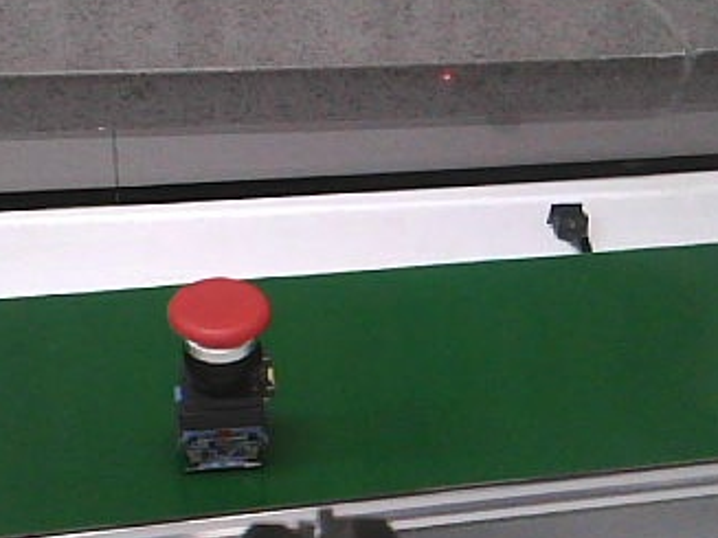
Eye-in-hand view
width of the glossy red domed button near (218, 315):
3.8 centimeters
